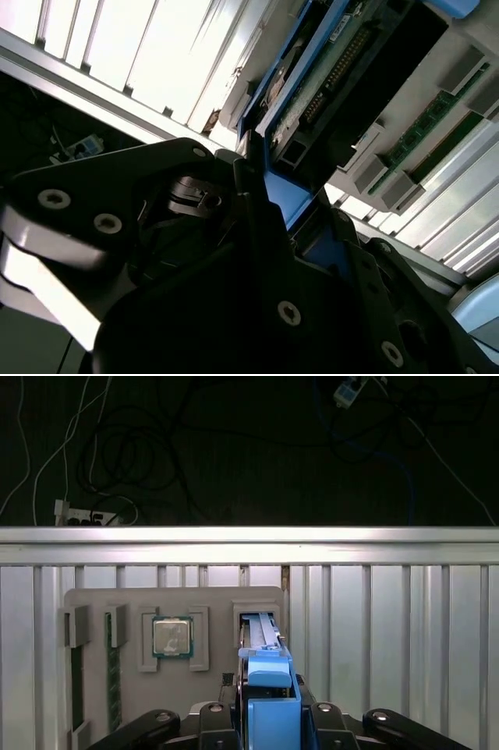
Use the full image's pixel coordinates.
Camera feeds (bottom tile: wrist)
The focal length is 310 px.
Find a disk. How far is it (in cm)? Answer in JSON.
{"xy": [262, 633], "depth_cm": 19.3}
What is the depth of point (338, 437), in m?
1.13
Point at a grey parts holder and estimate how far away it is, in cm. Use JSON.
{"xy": [211, 602], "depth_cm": 29.0}
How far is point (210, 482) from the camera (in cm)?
112.0
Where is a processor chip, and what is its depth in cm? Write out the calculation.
Location: (171, 636)
Opposite edges: (152, 636), (192, 636)
Apparent span = 192 - 152 = 40 px
Real span ≈ 3.7 cm
Depth = focal length × real span / apparent span = 310 × 3.7 / 40 = 28.7 cm
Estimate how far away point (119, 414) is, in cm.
111.6
